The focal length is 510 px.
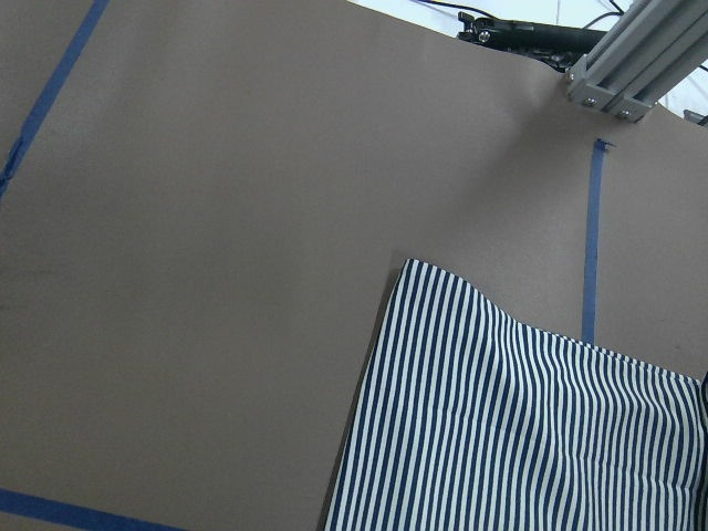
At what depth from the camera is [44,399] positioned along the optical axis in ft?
0.93

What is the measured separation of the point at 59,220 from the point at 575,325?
0.34 m

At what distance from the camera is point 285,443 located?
0.980 feet

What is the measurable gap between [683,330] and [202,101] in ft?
1.25

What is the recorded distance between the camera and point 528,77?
0.42 m

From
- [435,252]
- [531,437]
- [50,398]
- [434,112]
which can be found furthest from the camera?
[434,112]

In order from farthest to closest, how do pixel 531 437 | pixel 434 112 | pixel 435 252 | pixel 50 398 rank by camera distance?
pixel 434 112, pixel 435 252, pixel 531 437, pixel 50 398

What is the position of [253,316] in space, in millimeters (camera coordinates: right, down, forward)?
(-62, 30, 318)

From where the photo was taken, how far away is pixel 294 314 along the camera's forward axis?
1.062 ft

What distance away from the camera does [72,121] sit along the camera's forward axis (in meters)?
0.34

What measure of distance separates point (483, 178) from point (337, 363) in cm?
17.7

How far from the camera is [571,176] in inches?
15.76

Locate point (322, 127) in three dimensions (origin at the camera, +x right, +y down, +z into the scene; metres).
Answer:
(-0.023, -0.101, 0.371)

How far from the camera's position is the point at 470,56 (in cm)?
41.9

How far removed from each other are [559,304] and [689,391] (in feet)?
0.35

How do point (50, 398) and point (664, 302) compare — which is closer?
point (50, 398)

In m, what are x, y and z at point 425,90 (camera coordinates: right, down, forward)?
(0.055, -0.139, 0.400)

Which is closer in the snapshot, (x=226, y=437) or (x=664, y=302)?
(x=226, y=437)

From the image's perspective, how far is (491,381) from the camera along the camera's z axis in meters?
0.33

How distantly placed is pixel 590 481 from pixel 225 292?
0.845 feet

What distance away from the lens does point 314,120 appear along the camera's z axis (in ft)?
1.22

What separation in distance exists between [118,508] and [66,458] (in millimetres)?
39

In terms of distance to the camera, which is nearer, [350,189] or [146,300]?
[146,300]
